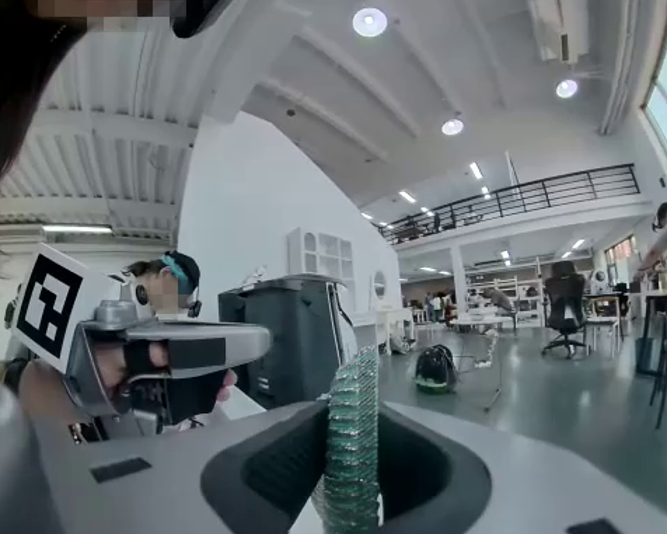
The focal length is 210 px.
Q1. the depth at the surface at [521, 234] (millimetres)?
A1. It's about 4228 mm away.

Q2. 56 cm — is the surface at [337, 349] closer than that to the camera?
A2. No.

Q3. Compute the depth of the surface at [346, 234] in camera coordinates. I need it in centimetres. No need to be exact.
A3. Roughly 361 cm from the viewpoint.

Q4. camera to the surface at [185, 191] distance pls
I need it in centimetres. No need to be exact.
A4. 130 cm or so.

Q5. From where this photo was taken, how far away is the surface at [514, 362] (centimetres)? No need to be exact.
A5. Close to 188 cm.

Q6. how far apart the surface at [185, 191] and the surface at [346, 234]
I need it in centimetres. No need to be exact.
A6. Estimated: 262 cm.

